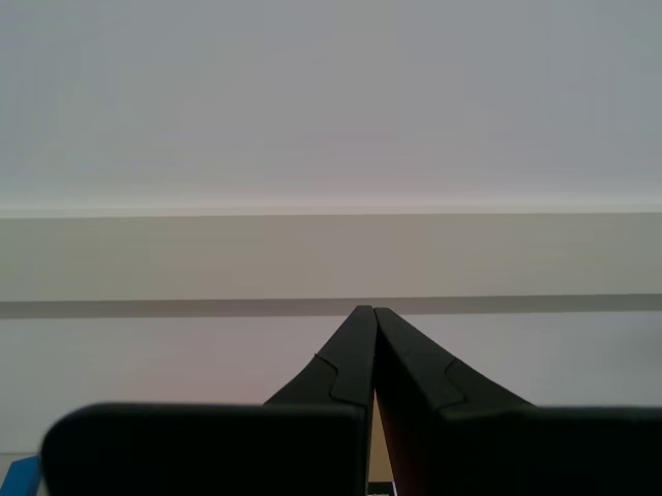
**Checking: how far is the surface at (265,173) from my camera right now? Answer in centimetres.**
approximately 41.8 centimetres

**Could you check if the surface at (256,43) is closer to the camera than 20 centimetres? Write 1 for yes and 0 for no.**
0

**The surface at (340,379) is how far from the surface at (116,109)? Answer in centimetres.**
approximately 41.5 centimetres

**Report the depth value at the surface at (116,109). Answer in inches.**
approximately 15.3 inches

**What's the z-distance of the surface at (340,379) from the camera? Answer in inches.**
approximately 2.5 inches

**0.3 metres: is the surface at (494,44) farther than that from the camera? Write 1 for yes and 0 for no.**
1

